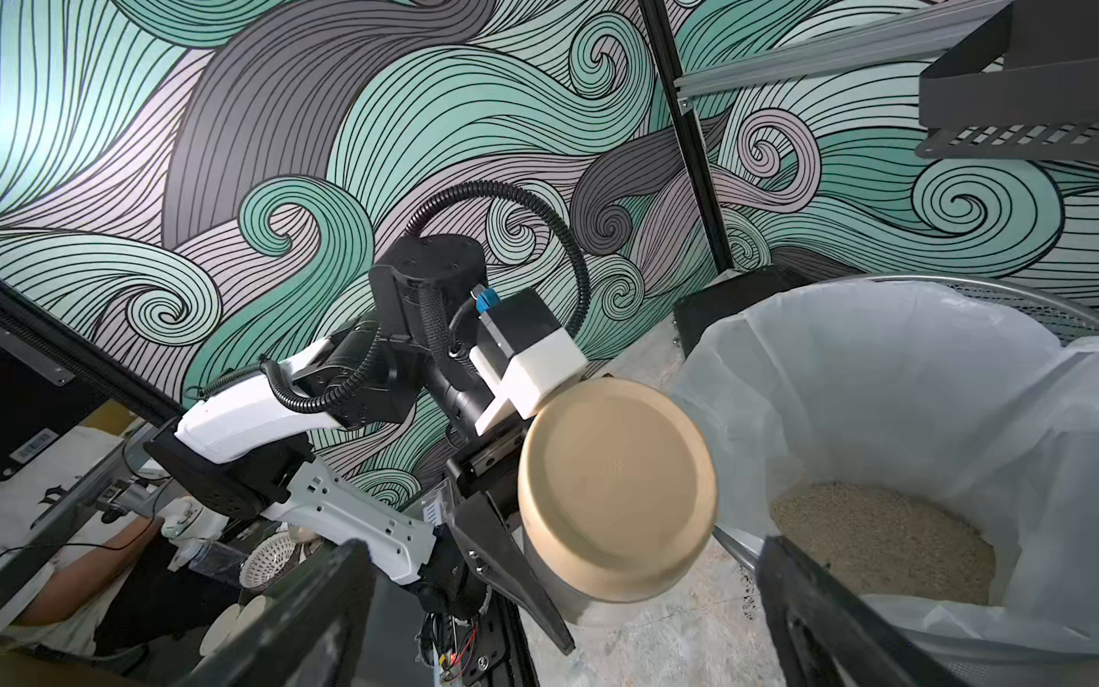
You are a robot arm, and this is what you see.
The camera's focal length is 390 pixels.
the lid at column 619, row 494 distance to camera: 5.7 inches
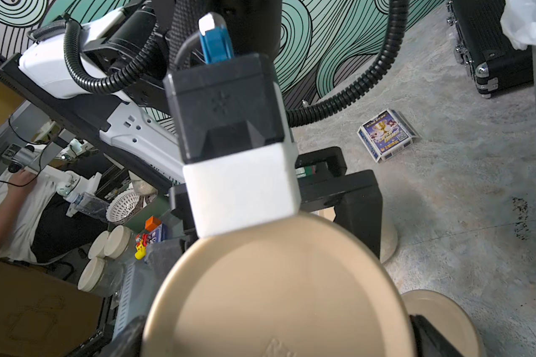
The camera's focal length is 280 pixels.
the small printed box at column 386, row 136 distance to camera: 21.3 inches
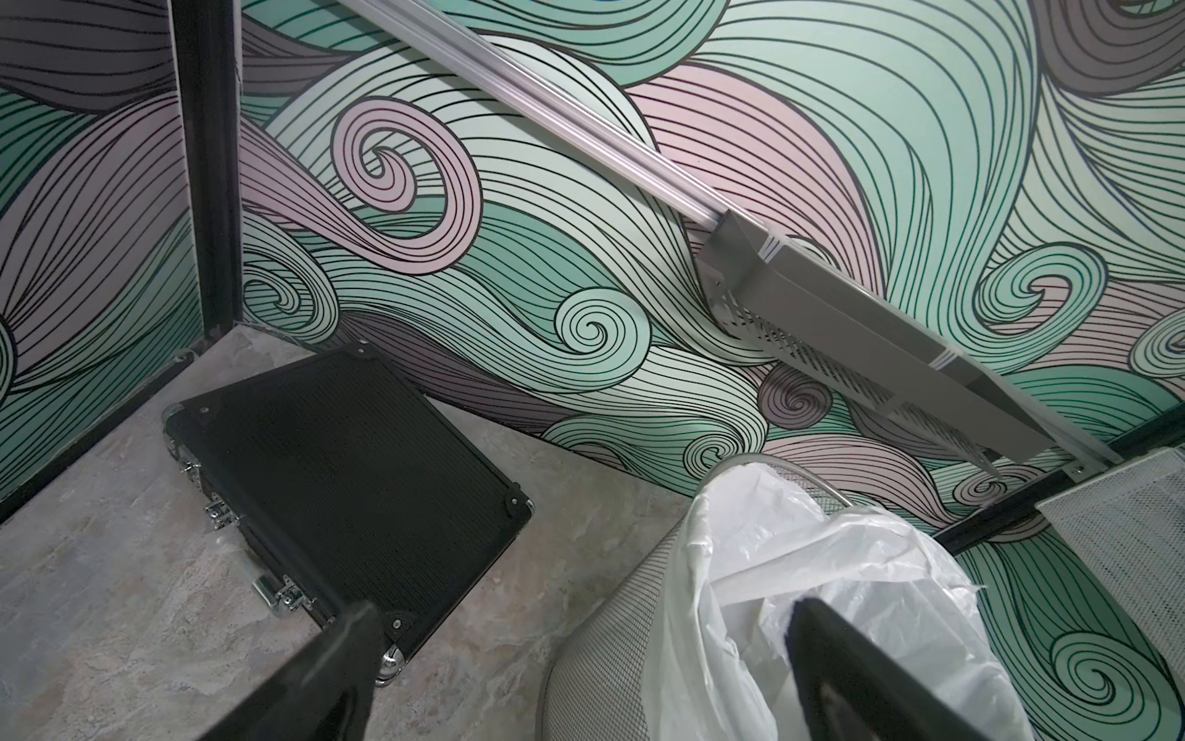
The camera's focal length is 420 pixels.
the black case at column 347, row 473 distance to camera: 15.9 inches
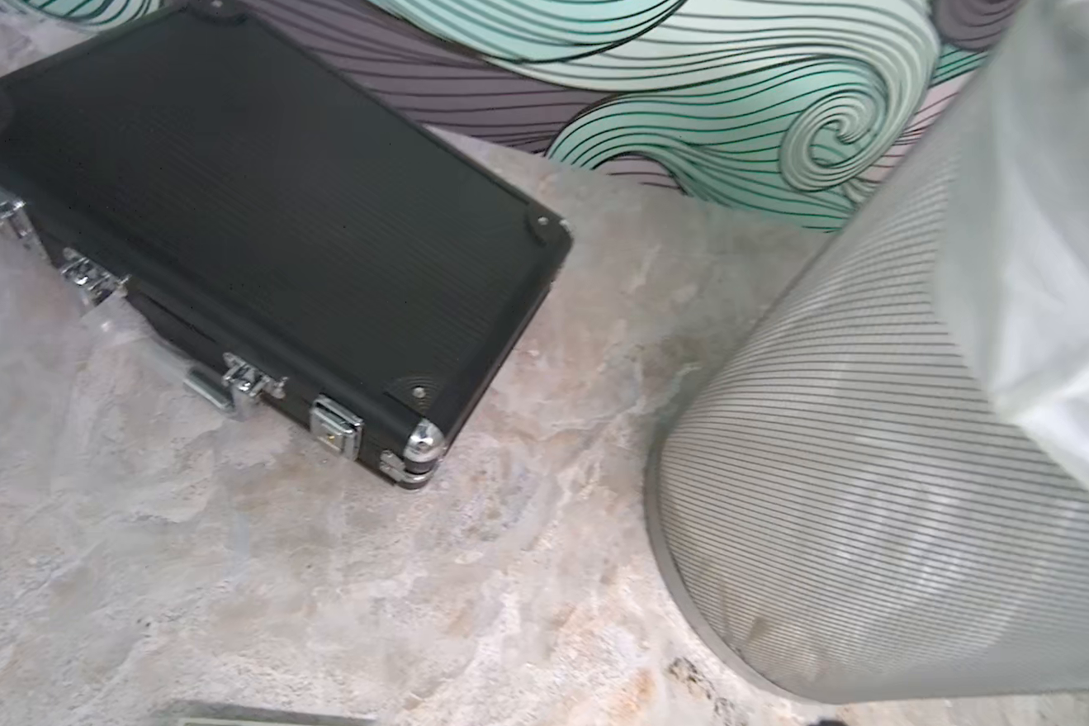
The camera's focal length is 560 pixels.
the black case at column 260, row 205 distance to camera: 12.1 inches
